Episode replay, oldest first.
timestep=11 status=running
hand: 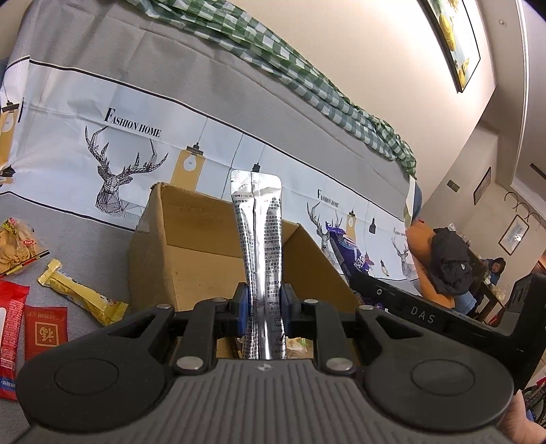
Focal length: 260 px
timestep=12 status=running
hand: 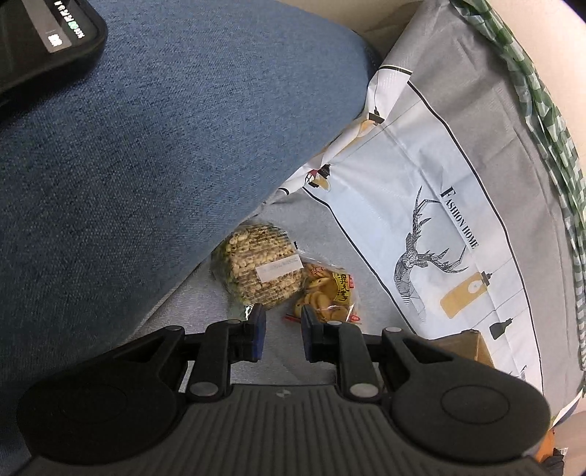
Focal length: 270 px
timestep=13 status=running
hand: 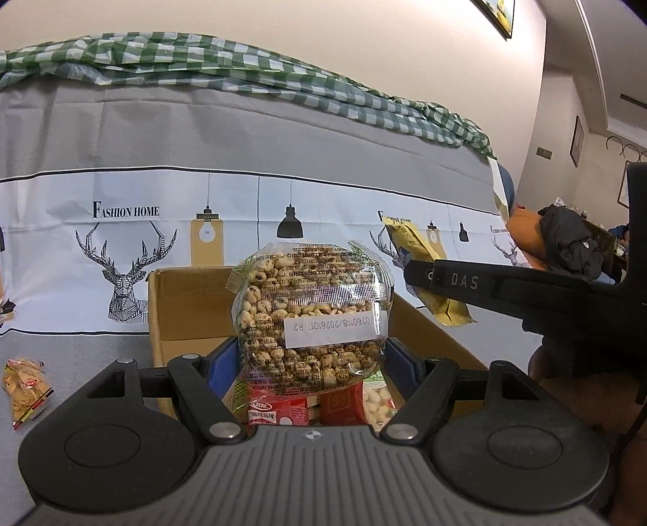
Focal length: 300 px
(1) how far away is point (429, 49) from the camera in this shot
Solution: 32.6 inches
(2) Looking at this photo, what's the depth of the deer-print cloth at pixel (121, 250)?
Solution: 17.2 inches
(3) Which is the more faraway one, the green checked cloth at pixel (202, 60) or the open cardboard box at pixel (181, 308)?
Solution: the green checked cloth
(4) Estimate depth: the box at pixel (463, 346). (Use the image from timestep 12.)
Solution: 10.9 inches
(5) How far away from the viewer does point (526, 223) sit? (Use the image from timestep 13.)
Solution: 43.1 inches
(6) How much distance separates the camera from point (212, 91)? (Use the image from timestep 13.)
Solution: 18.1 inches
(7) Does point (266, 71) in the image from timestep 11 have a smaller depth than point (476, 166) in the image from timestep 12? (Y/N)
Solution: N
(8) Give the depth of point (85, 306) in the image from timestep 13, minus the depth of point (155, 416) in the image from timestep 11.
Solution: 12.7 inches
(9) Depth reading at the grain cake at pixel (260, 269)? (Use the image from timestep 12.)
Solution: 9.5 inches
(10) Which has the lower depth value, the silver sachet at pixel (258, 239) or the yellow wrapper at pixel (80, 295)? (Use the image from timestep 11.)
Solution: the silver sachet
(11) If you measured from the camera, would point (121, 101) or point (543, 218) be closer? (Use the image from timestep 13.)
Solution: point (121, 101)
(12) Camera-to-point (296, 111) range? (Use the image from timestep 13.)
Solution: 22.2 inches
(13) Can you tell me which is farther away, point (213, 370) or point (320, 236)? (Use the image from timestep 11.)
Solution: point (320, 236)
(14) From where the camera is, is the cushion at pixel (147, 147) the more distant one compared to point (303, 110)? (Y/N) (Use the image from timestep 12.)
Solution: N
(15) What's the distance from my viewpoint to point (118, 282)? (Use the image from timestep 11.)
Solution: 11.7 inches
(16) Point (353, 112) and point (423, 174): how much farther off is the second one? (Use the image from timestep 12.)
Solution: 5.3 inches
